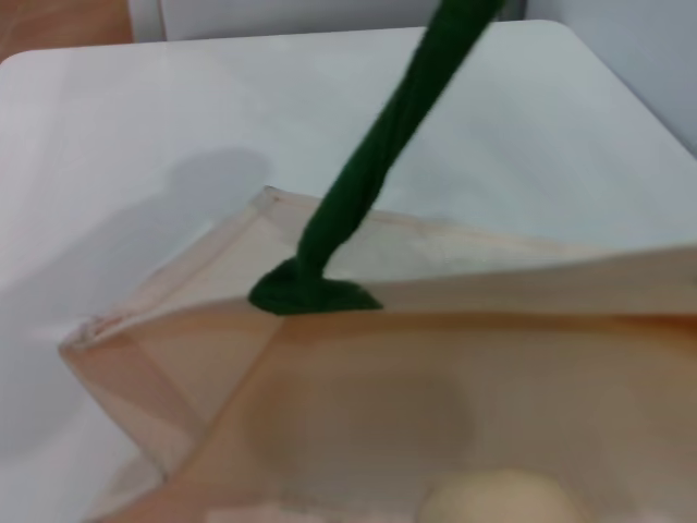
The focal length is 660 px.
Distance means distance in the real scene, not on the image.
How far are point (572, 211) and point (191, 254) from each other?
0.283 metres

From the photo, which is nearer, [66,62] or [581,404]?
[581,404]

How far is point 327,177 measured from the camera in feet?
1.716

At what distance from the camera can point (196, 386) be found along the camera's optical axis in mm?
374

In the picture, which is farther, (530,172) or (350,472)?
(530,172)

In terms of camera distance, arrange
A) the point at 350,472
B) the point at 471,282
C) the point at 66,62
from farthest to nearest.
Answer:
the point at 66,62
the point at 471,282
the point at 350,472

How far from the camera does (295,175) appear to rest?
20.59 inches

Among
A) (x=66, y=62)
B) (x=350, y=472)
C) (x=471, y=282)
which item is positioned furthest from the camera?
(x=66, y=62)

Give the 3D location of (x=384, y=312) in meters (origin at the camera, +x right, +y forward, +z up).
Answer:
(0.018, 0.416, -0.031)

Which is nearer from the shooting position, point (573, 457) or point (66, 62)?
point (573, 457)

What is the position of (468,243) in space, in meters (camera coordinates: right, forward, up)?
(0.080, 0.468, 0.014)

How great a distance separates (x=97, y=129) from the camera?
56.3 centimetres

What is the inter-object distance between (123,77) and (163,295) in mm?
302

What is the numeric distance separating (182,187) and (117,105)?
0.470 ft

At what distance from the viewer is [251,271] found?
0.439 meters

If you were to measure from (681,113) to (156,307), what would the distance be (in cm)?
46.5

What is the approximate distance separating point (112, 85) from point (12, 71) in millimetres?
103

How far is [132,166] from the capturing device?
0.526 meters

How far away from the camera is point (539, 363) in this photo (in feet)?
1.275

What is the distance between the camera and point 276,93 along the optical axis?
24.20 inches

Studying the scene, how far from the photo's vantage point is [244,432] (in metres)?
0.353

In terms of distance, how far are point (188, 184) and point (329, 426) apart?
24.3 cm

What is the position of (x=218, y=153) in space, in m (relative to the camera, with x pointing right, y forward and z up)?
(-0.113, 0.543, 0.090)
